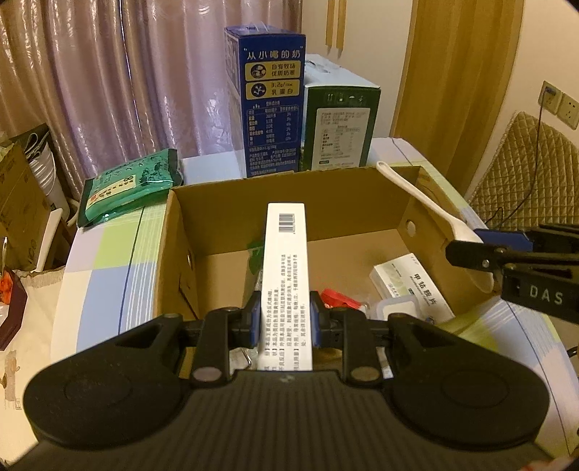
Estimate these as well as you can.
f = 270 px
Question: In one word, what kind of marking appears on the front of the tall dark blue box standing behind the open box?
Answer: Text

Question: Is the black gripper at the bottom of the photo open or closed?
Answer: Closed on an object

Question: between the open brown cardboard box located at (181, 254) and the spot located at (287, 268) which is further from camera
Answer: open brown cardboard box

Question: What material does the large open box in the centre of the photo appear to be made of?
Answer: Brown cardboard

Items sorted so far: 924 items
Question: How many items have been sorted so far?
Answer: A total of 924 items have been sorted so far.

